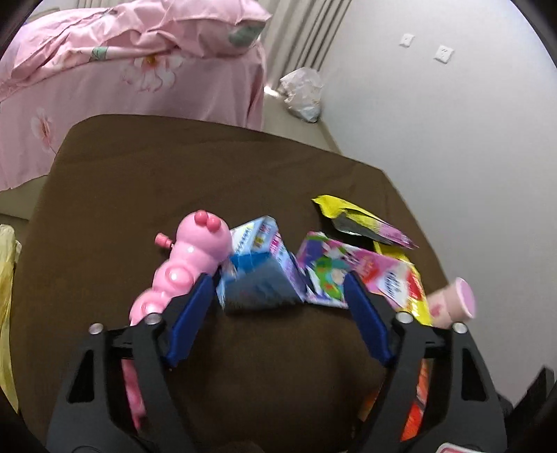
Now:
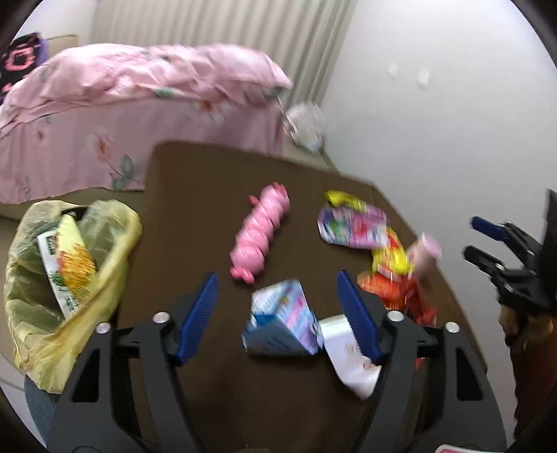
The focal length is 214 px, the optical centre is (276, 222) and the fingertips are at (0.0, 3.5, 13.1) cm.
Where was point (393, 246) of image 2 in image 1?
[414, 292]
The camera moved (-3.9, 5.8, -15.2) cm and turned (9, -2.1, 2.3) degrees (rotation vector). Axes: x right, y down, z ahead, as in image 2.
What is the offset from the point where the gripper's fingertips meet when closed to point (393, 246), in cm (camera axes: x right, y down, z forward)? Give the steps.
Same point in image 1: (414, 292)
Lens distortion: too large to triangulate
Estimated depth ≈ 31.5 cm
Right of the camera ≈ 19.5 cm
Down from the camera ≈ 4.0 cm
Offset = (right, down, depth) − fingertips = (19.5, 4.0, 31.5) − (0.0, 3.5, 13.1) = (19.5, 0.5, 18.4) cm
Between the fingers? no
